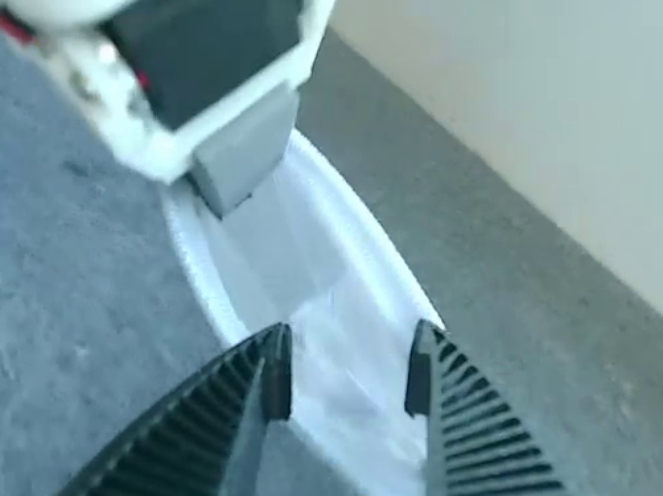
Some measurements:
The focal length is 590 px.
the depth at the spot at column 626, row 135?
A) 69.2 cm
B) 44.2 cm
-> B)
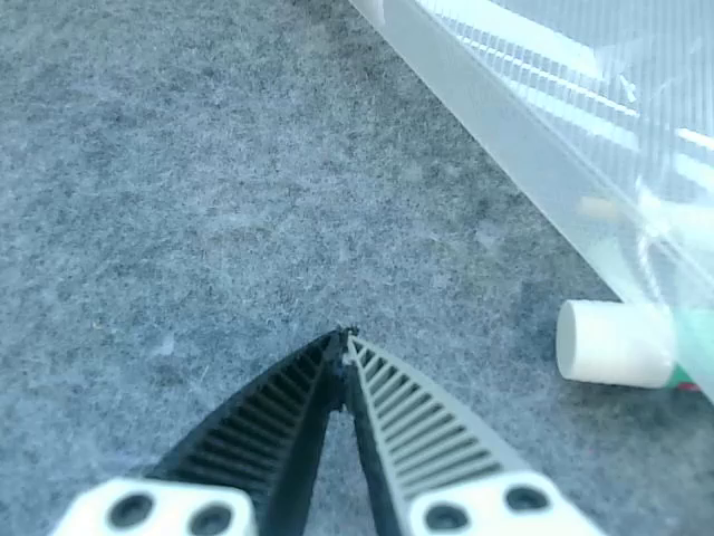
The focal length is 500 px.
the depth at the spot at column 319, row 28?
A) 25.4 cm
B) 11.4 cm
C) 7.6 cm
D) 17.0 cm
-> D)
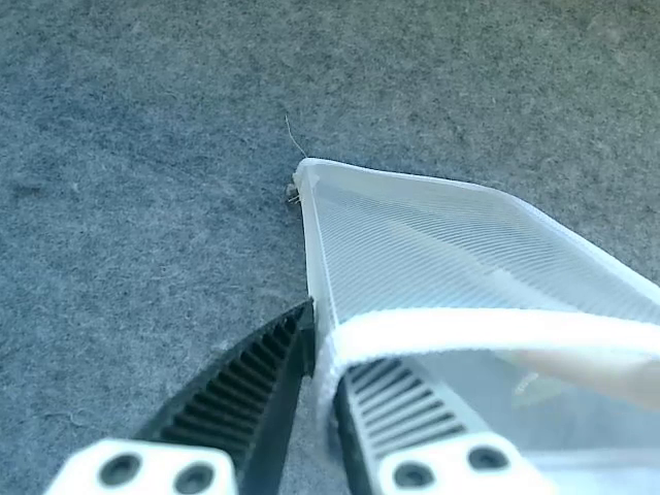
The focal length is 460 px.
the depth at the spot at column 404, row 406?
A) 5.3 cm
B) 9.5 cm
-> B)
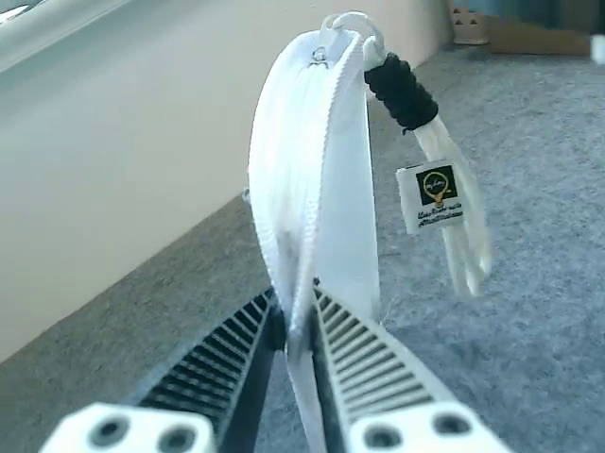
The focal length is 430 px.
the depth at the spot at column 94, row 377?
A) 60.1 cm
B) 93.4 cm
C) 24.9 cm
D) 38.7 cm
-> D)
